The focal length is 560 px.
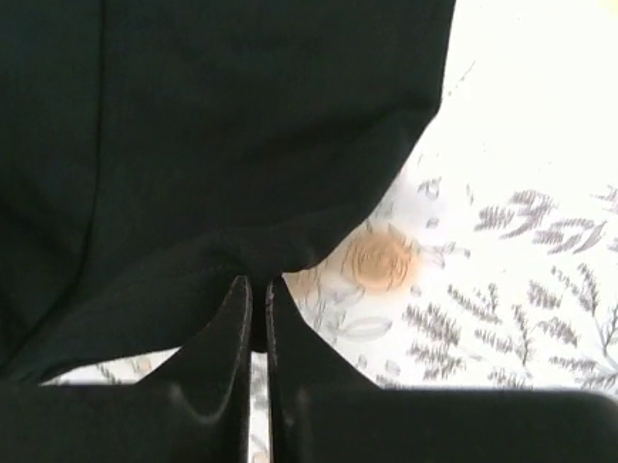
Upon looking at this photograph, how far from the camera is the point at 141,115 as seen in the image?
237mm

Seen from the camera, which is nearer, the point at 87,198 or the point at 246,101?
the point at 246,101

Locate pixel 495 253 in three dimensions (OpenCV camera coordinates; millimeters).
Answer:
(74, 9, 231)

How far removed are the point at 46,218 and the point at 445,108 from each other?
184mm

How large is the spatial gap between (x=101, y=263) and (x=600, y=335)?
0.215 m

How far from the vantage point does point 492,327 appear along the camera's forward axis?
23.8 cm

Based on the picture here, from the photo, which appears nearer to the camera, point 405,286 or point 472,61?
point 472,61

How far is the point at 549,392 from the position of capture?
0.036 meters

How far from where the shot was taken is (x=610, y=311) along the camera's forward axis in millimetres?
229

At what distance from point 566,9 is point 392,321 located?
0.138 m

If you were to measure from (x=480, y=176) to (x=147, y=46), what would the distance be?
0.147 metres

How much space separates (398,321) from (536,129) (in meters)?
0.095

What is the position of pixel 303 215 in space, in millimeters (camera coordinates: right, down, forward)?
(-3, -7, 225)

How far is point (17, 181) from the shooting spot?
9.86 inches

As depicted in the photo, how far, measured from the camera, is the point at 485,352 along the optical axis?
0.241m

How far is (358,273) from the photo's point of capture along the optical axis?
24.1 cm

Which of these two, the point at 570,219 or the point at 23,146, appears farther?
the point at 23,146

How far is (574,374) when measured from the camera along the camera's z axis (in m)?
0.237

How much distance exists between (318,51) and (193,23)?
5.3 centimetres

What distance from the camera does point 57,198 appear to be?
0.251 m

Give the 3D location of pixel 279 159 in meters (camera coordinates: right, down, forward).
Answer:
(-0.013, -0.030, 0.233)
